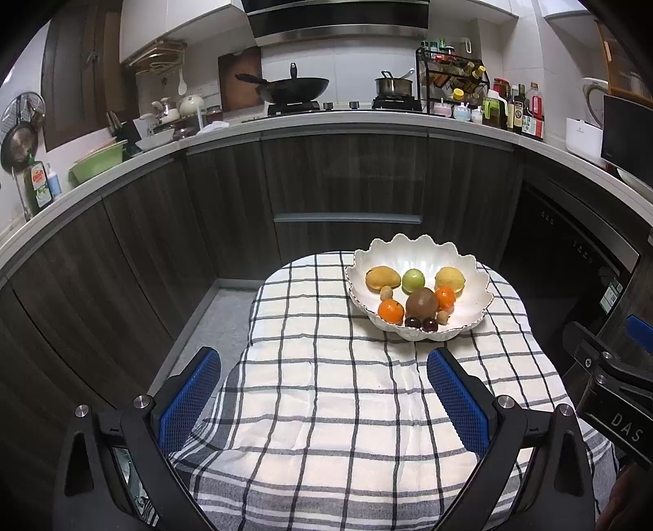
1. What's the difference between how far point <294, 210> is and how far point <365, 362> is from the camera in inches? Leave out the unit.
23.3
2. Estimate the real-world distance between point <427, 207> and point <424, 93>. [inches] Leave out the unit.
27.9
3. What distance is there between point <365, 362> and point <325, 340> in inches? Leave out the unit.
3.3
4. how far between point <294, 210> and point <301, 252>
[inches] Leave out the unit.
7.7
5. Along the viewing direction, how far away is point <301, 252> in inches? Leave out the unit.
43.0
